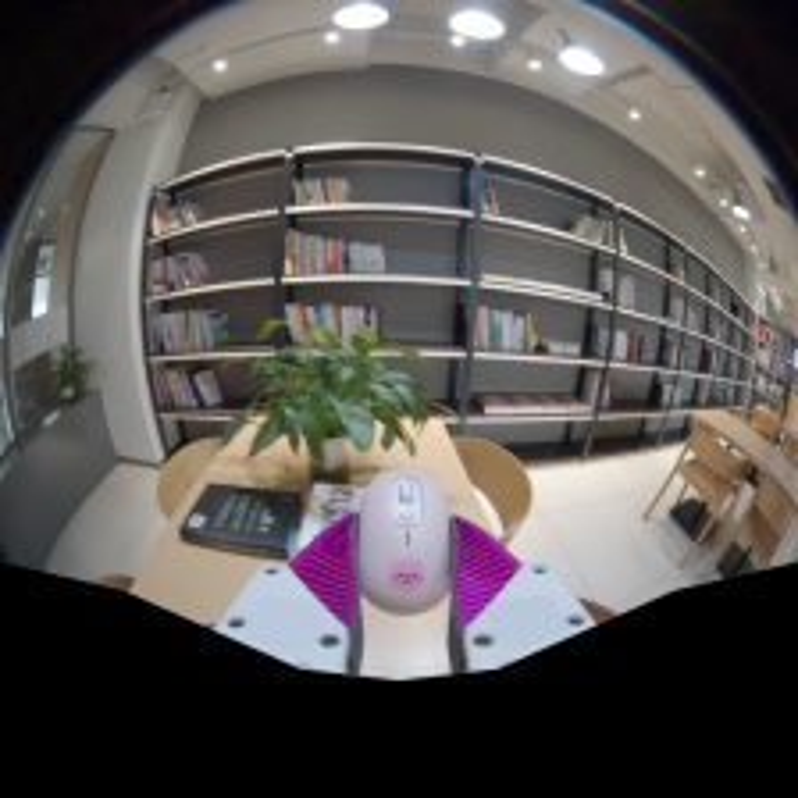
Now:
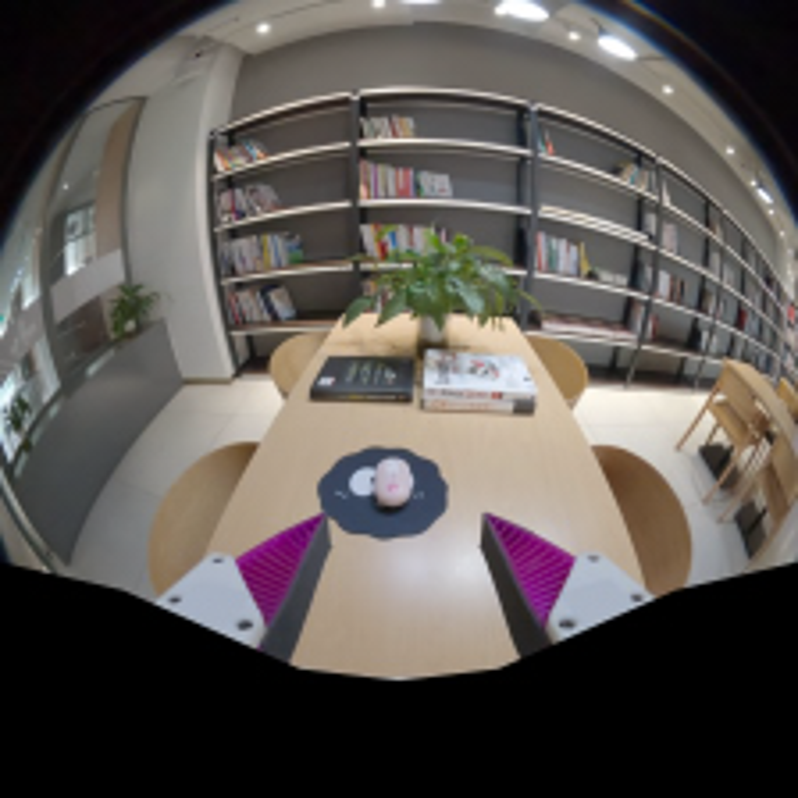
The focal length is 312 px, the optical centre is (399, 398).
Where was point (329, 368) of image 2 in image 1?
[204, 502]
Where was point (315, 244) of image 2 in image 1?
[242, 323]
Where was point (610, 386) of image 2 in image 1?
[565, 464]
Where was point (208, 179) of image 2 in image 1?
[144, 243]
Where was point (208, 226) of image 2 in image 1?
[139, 296]
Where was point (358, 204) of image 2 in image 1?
[281, 282]
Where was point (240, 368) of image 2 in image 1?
[170, 452]
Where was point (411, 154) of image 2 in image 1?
[343, 223]
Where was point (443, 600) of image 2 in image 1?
out of view
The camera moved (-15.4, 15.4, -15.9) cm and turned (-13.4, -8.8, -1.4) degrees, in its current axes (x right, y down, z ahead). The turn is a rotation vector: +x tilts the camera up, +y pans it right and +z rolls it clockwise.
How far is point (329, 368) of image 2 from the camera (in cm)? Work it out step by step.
Same point in image 1: (204, 502)
Lens distortion: too large to triangulate
Depth ~ 81.2 cm
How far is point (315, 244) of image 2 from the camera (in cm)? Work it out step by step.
Same point in image 1: (242, 323)
Lens distortion: too large to triangulate
Depth ~ 208.5 cm
